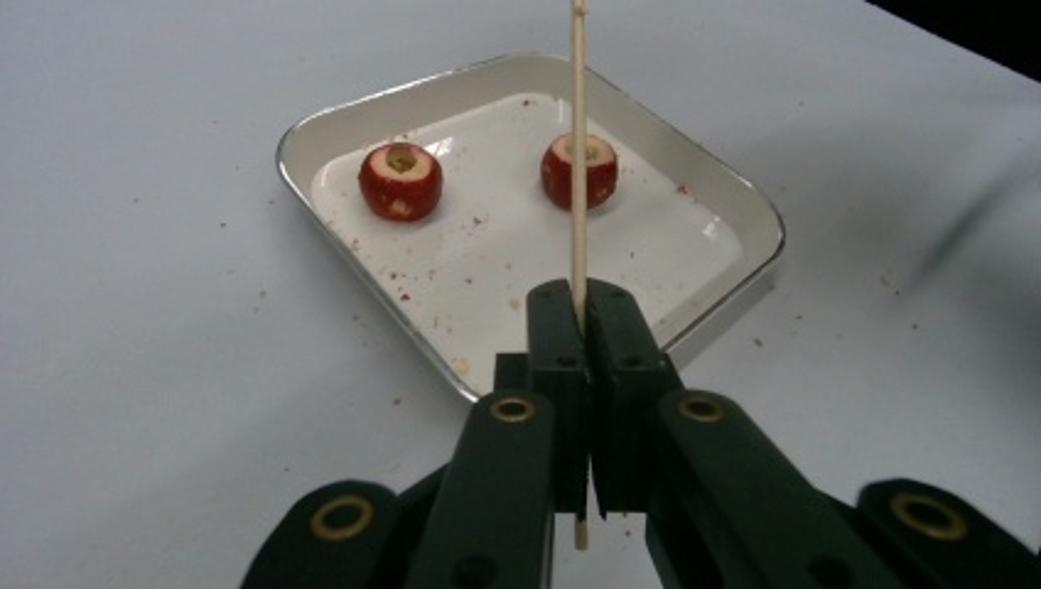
Input: Tell me the distance from the camera to the shallow white tray. Use a full sentence.
Output: Relative to the camera, the shallow white tray sits at a depth of 8.5 in.
Input: Width of the red fruit at column 398, row 177 please. Use a full sentence.
Output: The width across the red fruit at column 398, row 177 works out to 1.1 in.
Input: So how far away from us is the red fruit at column 398, row 177 in this picture? Use a full sentence.
Output: The red fruit at column 398, row 177 appears at a camera distance of 7.2 in.
